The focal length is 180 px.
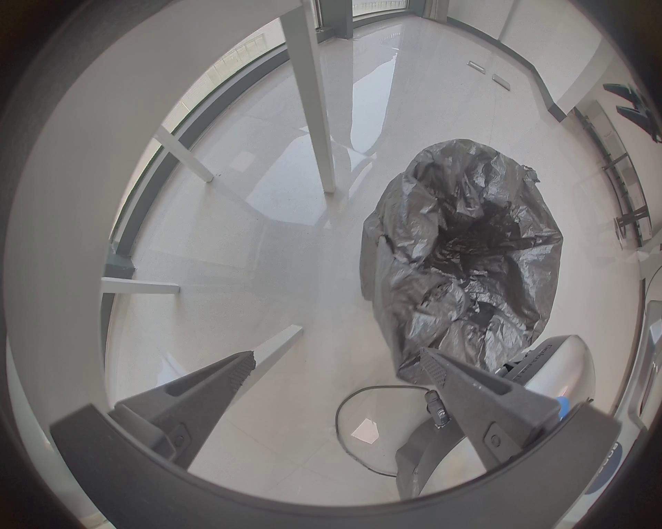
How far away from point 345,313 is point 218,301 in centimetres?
31.0

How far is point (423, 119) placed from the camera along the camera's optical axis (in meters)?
0.416

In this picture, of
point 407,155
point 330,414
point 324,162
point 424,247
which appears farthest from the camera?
point 407,155

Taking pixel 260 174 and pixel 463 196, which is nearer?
pixel 463 196

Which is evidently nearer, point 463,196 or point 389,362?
point 463,196

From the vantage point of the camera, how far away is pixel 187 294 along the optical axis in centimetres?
39.8

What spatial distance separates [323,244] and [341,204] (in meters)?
0.102

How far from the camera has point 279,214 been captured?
40.5 cm

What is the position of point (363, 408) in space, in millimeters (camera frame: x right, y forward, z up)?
(71, 335, -326)

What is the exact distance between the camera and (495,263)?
179 millimetres

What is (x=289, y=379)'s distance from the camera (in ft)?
1.168

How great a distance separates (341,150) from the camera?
1.371 ft

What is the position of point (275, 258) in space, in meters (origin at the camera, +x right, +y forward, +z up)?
(-0.128, 0.393, 0.015)

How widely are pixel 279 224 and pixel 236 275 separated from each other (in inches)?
6.31

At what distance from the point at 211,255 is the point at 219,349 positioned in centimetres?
24.1

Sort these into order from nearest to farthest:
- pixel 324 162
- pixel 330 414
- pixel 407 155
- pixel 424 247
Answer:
pixel 424 247 → pixel 324 162 → pixel 330 414 → pixel 407 155

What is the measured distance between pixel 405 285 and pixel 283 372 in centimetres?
36.4

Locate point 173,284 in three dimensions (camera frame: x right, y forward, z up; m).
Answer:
(-0.431, 0.383, -0.053)

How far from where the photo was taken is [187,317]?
0.390m

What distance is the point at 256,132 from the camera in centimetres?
44.8

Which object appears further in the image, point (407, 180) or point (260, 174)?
point (260, 174)

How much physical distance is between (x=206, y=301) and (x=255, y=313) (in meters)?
0.148

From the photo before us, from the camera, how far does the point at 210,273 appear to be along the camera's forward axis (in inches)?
15.76
